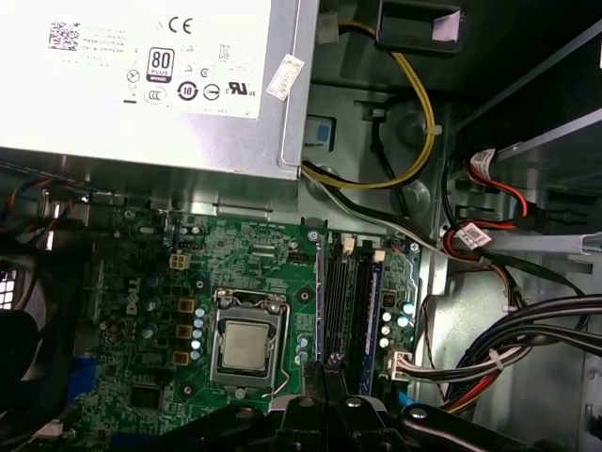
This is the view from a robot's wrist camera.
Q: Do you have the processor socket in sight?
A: Yes
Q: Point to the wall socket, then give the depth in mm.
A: I don't see the wall socket anywhere in the frame.
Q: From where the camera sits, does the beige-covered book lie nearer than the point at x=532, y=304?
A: This image doesn't seem to have a beige-covered book in it.
